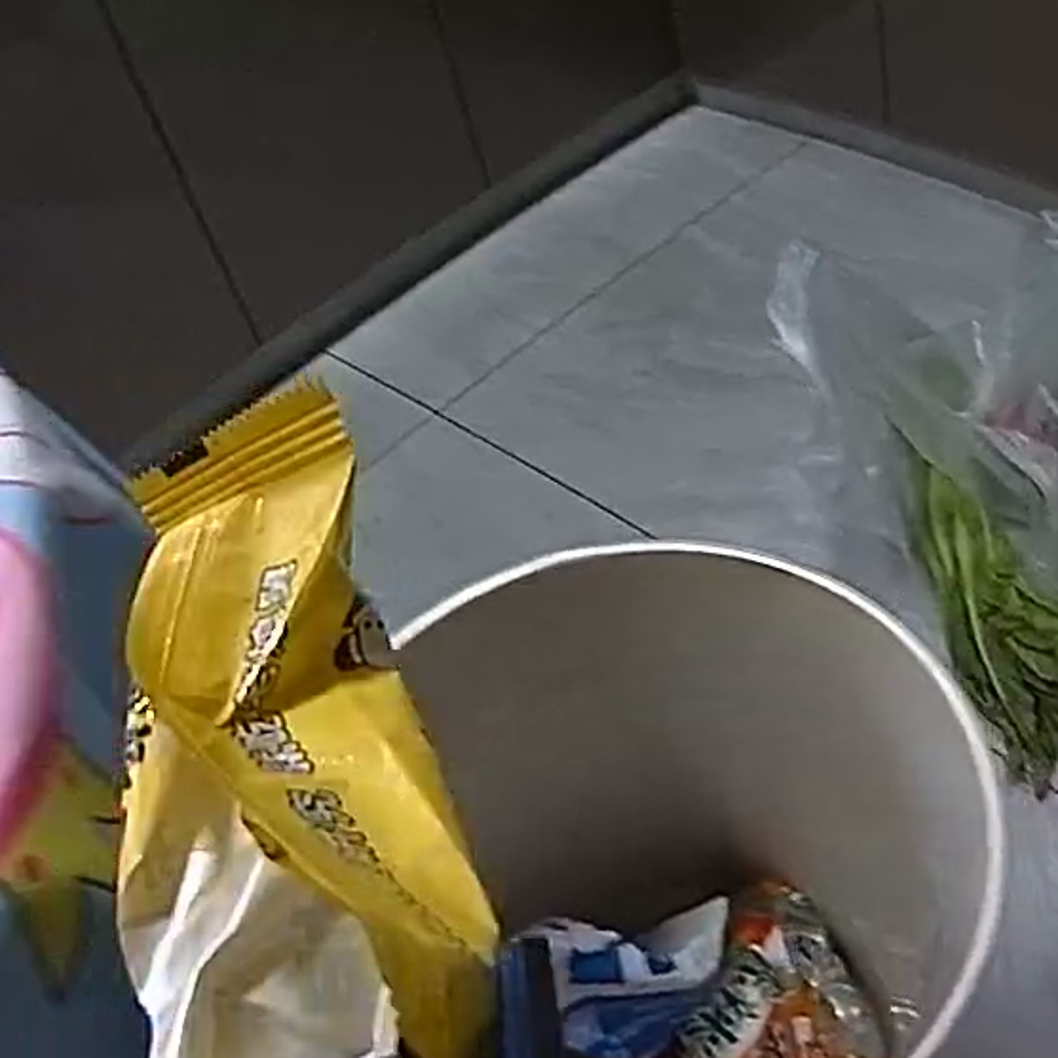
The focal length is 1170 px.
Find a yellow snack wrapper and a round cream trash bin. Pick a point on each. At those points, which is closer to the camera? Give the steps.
Yellow snack wrapper: at (270, 699), depth ≈ 15.5 cm
Round cream trash bin: at (661, 726), depth ≈ 41.0 cm
Comparison: 15.5 < 41.0
Closer: yellow snack wrapper
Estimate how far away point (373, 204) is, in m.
1.204
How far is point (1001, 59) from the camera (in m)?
1.011
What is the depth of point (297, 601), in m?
0.160
